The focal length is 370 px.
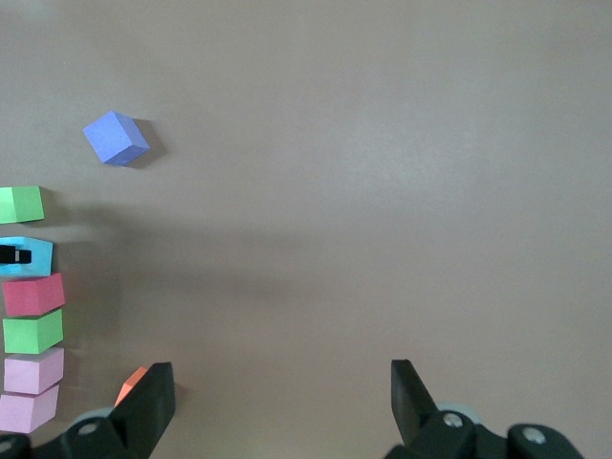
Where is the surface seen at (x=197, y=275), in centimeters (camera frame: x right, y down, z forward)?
(-19.9, 8.0, 66.3)

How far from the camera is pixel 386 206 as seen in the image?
24.69 inches

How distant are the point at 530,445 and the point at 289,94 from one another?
0.60 meters

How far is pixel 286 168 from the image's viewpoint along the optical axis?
24.82 inches

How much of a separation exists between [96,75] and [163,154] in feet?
0.59

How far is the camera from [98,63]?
0.63 meters

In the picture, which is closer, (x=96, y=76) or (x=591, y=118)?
(x=591, y=118)

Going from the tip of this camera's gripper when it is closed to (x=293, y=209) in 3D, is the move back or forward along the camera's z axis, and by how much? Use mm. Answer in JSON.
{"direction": "forward", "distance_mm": 474}

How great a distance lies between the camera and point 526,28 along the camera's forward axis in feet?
1.90

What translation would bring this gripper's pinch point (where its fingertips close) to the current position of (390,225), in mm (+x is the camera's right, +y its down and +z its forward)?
(151, -70, 467)

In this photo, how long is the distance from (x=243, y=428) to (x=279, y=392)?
0.340 feet

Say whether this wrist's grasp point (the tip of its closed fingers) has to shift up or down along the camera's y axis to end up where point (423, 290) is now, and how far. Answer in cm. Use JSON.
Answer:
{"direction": "down", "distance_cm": 4.3}

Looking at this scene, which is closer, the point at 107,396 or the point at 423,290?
the point at 423,290

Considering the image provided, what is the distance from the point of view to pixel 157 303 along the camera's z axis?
0.67 meters

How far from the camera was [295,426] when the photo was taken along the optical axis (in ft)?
2.25

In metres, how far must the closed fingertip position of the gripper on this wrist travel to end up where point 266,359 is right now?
0.54

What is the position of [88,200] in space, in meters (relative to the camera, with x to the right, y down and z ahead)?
(-0.395, -0.055, 0.659)

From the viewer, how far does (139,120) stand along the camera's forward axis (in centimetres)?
63.6

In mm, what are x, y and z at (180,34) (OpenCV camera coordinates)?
(-215, -329, 615)

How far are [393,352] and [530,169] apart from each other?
15.19 inches

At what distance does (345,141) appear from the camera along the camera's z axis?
61.9 cm

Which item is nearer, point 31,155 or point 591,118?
point 591,118

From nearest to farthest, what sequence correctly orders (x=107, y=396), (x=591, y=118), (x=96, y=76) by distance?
(x=591, y=118) → (x=96, y=76) → (x=107, y=396)

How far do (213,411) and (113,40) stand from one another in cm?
68.6

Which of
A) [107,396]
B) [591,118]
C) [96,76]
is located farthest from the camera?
[107,396]

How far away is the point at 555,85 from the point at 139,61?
27.02 inches

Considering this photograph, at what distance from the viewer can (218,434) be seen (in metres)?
0.70
